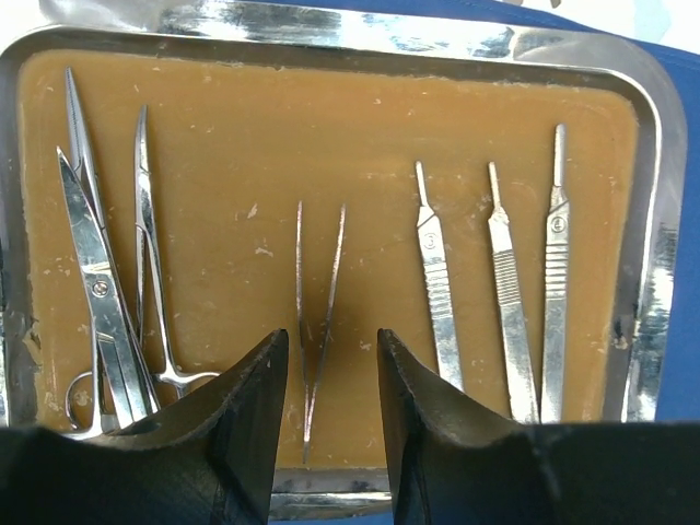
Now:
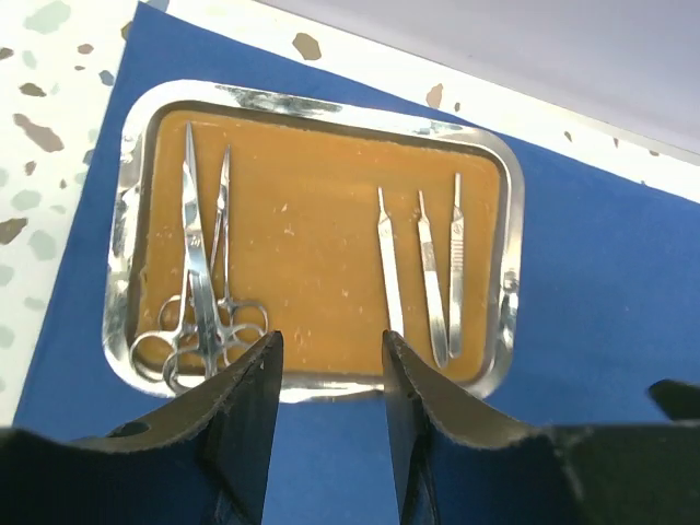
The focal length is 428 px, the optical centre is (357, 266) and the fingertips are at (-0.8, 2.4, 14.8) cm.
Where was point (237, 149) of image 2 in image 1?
[161, 113]
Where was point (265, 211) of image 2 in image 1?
[220, 219]
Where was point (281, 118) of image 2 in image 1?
[230, 49]
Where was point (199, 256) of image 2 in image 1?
[110, 307]
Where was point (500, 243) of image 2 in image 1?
[636, 244]
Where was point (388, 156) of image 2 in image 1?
[432, 103]
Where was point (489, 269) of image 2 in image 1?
[613, 289]
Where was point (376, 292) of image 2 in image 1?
[418, 340]
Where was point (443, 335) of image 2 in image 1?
[532, 405]
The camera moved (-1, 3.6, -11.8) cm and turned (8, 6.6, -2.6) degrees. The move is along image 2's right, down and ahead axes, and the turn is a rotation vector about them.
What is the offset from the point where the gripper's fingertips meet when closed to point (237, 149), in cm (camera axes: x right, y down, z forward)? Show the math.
Same point in image 1: (161, 113)
Lens distortion: small
Without the rotation = (161, 113) rotated by (-8, -6.6, 2.6) degrees = (114, 161)
Shift in x = 114 - 237 = -123 px
Pixels from centre = 114 - 357 = -243 px
Depth = (focal length * move right - pixels from centre * move ahead) / shift = (428 * (-1) - (-243) * (-11.8)) / (-123) = (-428 - 2867.4) / (-123) = -3295.4 / (-123) = 26.8 cm
Right of the camera = (x - centre x) * depth / focal length = (237 - 357) * 26.8 / 428 = -7.5 cm
Down from the camera = (y - centre y) * depth / focal length = (149 - 266) * 26.8 / 428 = -7.3 cm
From the fingertips = (right, down, depth) - fingertips = (-7.5, -7.3, 26.8) - (-0.8, 2.4, 14.8) = (-6.7, -9.7, 12.0) cm
Is that point where the fingertips would close? no
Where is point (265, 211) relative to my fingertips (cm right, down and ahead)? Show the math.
Same point in image 1: (220, 219)
Lens distortion: small
Without the rotation = (220, 219) rotated by (-8, -6.6, 2.6) degrees = (165, 271)
Shift in x = 165 - 265 = -100 px
Pixels from centre = 165 - 357 = -192 px
Depth = (focal length * move right - pixels from centre * move ahead) / shift = (428 * (-1) - (-192) * (-11.8)) / (-100) = (-428 - 2265.6) / (-100) = -2693.6 / (-100) = 26.9 cm
Right of the camera = (x - centre x) * depth / focal length = (265 - 357) * 26.9 / 428 = -5.8 cm
Down from the camera = (y - centre y) * depth / focal length = (211 - 266) * 26.9 / 428 = -3.5 cm
From the fingertips = (right, down, depth) - fingertips = (-5.8, -3.5, 26.9) - (-0.8, 2.4, 14.8) = (-5.0, -5.9, 12.1) cm
Is that point where the fingertips would close? no
